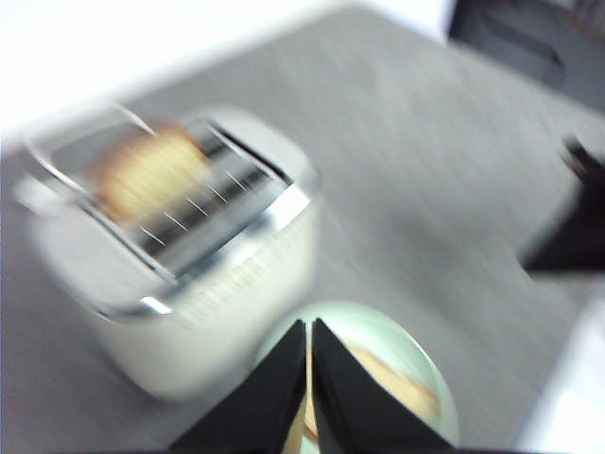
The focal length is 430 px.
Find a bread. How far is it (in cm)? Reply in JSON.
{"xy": [149, 170], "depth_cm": 38.8}
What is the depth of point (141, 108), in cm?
76.4
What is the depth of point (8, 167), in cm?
65.1
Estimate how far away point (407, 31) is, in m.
1.048
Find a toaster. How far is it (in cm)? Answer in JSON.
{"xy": [180, 293], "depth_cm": 34.0}
